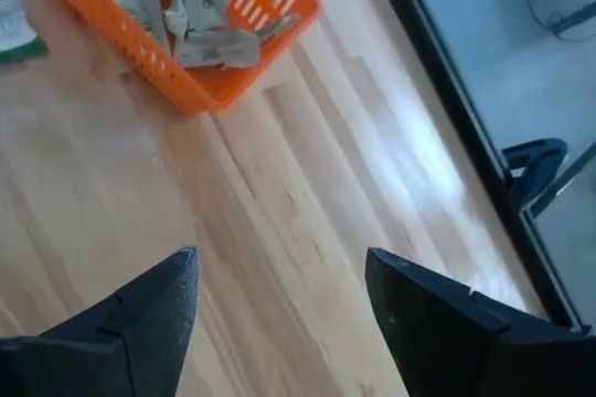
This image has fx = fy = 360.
**Project the fingertip-to-basket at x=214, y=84 vector onto the approach axis: how long is it, in millimetres?**
161

**Give me the side offset to the basket, measured from the fingertips. [millimetres]**
36 left

**Up or down, going by the wrist camera, to point the end effector at the basket?**
up

